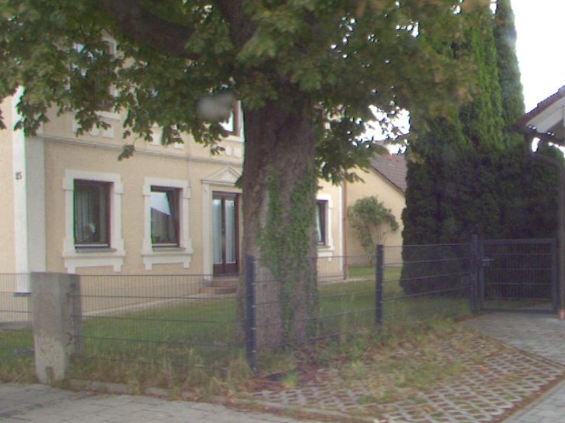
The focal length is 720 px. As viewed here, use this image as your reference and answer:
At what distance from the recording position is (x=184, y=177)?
17578 mm

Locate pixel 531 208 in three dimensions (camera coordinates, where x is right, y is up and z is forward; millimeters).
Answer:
(4593, 76, 12824)

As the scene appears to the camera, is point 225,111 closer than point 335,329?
Yes

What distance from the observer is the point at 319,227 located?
8.13 metres

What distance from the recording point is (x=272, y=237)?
779cm

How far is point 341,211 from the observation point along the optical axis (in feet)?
75.3

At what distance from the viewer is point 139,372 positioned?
7.06 meters

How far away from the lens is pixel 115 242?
52.4 ft

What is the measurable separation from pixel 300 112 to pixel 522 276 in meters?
6.90

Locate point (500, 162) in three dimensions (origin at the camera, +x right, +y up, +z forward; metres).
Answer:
(4.16, 0.92, 13.41)

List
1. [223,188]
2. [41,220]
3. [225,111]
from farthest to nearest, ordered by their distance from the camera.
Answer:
[223,188]
[41,220]
[225,111]

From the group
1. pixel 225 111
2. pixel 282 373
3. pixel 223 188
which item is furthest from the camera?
pixel 223 188

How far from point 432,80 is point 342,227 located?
17033mm

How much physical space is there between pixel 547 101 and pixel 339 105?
9.72 feet

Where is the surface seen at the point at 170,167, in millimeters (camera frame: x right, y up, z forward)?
(-2521, 957, 17216)

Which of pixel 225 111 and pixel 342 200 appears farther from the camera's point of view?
pixel 342 200

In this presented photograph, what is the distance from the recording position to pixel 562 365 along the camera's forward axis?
21.6ft

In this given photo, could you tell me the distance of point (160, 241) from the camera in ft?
56.2

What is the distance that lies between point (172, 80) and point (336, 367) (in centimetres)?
310

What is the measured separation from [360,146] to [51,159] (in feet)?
26.5

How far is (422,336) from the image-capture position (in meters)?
8.41

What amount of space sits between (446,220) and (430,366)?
7197mm

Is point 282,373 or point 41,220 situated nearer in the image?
point 282,373
